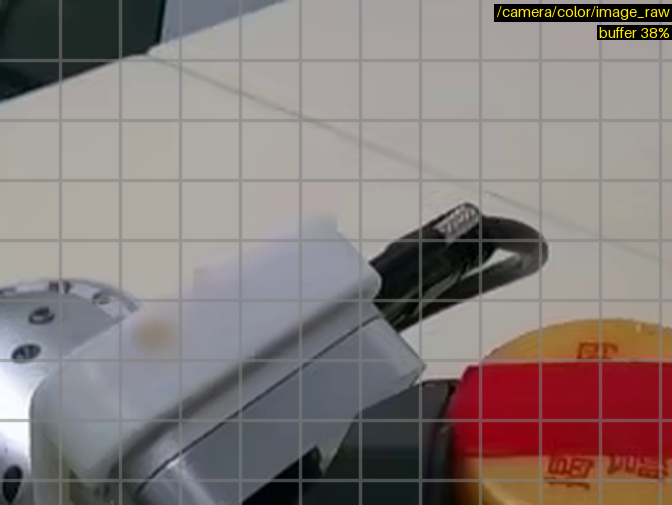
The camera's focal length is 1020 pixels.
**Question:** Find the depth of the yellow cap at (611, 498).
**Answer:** 0.076 meters

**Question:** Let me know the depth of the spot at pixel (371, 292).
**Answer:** 0.138 meters

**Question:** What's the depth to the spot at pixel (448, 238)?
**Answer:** 0.162 meters

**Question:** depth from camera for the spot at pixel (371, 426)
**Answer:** 0.082 meters

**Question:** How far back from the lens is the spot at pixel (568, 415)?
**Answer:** 0.083 meters

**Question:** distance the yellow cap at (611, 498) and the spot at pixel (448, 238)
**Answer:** 0.089 meters

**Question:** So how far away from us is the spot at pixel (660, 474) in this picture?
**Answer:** 0.076 meters

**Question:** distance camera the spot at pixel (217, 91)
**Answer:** 0.664 meters

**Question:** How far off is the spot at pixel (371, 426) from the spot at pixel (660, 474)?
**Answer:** 0.023 meters

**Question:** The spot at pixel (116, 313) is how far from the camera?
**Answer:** 0.221 meters

